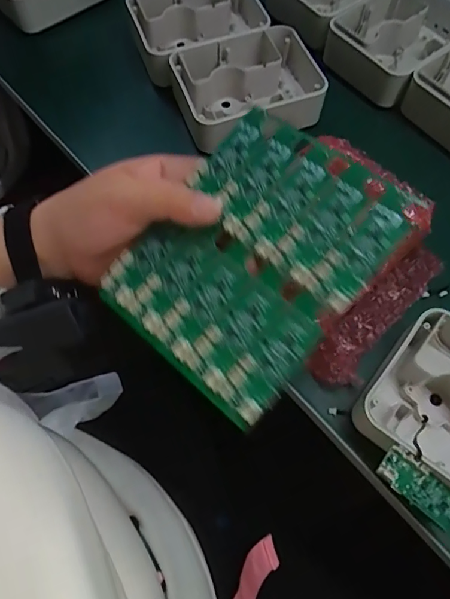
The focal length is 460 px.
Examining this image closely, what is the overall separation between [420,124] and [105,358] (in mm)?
413

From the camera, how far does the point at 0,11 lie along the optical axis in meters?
0.477

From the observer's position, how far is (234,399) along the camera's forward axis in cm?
23.3

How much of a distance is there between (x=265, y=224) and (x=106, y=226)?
9.5 cm

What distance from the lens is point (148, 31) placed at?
465 millimetres

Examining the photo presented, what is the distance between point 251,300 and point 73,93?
0.534 meters

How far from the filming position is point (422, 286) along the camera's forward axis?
360mm

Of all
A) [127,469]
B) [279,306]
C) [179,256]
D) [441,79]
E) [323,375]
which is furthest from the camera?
[441,79]

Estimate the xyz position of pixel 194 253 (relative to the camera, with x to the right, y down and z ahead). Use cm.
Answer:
(-1.7, -2.6, 26.0)

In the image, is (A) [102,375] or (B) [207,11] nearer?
(B) [207,11]

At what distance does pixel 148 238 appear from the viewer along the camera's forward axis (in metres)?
0.269

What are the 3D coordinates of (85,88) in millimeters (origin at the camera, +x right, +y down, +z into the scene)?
(-194, -292, 632)

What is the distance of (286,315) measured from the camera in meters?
0.237

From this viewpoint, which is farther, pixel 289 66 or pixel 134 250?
pixel 289 66

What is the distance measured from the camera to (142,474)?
0.404 meters

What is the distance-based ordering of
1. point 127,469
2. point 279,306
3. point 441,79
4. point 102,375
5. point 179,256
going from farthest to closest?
point 102,375 → point 441,79 → point 127,469 → point 179,256 → point 279,306

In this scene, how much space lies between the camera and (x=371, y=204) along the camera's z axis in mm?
237

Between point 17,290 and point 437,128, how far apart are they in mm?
386

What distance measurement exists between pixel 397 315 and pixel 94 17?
0.486 m

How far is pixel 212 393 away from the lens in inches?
9.16

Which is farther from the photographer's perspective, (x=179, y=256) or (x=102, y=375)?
(x=102, y=375)

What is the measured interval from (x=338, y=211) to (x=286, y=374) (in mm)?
90

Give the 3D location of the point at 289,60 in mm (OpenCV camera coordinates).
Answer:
(65, -242, 462)
